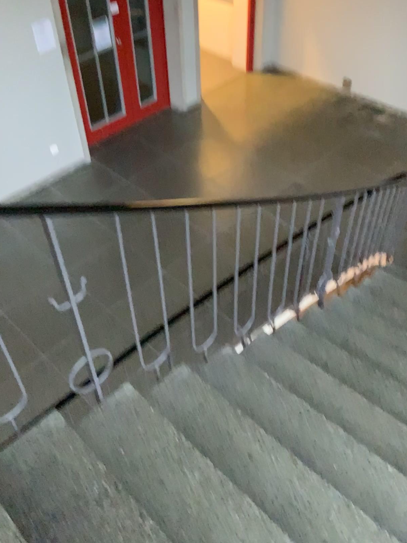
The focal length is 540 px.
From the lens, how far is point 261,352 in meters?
2.81

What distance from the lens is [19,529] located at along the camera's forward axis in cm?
159

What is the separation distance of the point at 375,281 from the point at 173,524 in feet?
10.1

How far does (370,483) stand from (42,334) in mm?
3187

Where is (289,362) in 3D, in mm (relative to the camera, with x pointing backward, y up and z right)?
(-2770, -465, 440)

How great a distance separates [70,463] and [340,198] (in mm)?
2220

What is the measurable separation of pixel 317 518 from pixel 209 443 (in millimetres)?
455

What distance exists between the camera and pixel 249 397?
240 cm

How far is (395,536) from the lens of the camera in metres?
1.96

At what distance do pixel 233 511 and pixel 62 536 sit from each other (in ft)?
1.79

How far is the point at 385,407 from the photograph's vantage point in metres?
2.65

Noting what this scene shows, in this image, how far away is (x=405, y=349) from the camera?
3316 millimetres

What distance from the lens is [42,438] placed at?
69.0 inches

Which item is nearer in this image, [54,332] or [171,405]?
[171,405]

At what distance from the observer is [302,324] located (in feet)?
10.5

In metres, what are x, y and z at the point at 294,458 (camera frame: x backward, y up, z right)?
(-2.14, -0.73, 0.36)

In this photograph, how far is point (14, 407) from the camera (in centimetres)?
414

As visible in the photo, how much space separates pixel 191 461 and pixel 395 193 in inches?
121

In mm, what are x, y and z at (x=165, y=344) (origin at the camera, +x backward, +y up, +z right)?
(-2270, -308, -158)

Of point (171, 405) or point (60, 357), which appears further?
point (60, 357)
